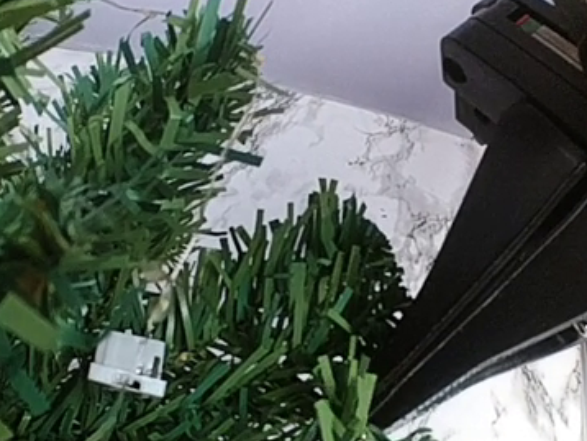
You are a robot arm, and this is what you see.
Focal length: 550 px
Compute the depth of the spot at pixel (566, 374) in camera coordinates. Tell me briefly. -> The spot at pixel (566, 374) is at a depth of 34.9 cm.
Compute the depth of the spot at pixel (228, 399) in camera coordinates. Tell me briefly. -> The spot at pixel (228, 399) is at a depth of 12.7 cm.
Compute the depth of the spot at pixel (287, 138) in camera coordinates. Tell me briefly. -> The spot at pixel (287, 138) is at a depth of 49.8 cm.
Compute the depth of the spot at pixel (332, 135) in camera coordinates. Tell me briefly. -> The spot at pixel (332, 135) is at a depth of 50.9 cm.
Compute the depth of the spot at pixel (246, 422) in camera coordinates. Tell me briefly. -> The spot at pixel (246, 422) is at a depth of 12.0 cm.
